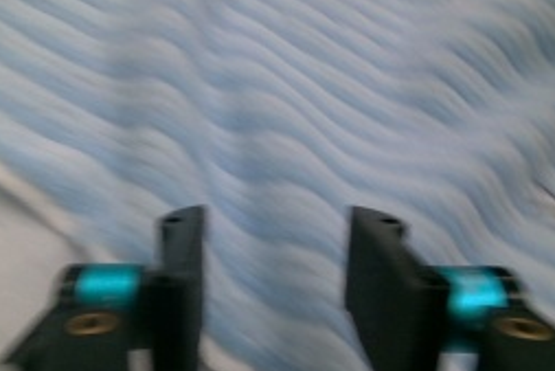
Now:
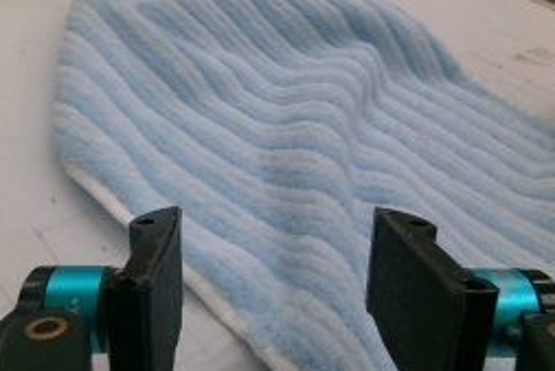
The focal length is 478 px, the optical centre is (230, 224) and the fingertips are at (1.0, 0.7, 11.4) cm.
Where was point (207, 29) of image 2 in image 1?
out of view
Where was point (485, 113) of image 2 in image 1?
out of view
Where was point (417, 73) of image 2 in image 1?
out of view
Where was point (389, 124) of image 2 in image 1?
[250, 6]
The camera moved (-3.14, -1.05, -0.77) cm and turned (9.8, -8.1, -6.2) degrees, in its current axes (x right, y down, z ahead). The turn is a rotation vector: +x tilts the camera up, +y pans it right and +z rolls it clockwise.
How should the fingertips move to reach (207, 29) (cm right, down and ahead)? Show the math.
In image 1: out of view, so can't triangulate
Depth: about 26.6 cm
Right of the camera = (x - centre x) * depth / focal length = (207 - 230) * 26.6 / 478 = -1.3 cm
Down from the camera = (y - centre y) * depth / focal length = (29 - 224) * 26.6 / 478 = -10.9 cm
Offset = (right, down, depth) - fingertips = (-1.3, -10.9, 26.6) - (1.0, 0.7, 11.4) = (-2.3, -11.6, 15.2) cm
If I closed now, would that point be between the fingertips? no
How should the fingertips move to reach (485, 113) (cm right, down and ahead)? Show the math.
In image 1: out of view, so can't triangulate
Depth: about 28.3 cm
Right of the camera = (x - centre x) * depth / focal length = (485 - 230) * 28.3 / 478 = 15.1 cm
Down from the camera = (y - centre y) * depth / focal length = (113 - 224) * 28.3 / 478 = -6.6 cm
Offset = (right, down, depth) - fingertips = (15.1, -6.6, 28.3) - (1.0, 0.7, 11.4) = (14.1, -7.3, 16.9) cm
If I closed now, would that point be between the fingertips? no
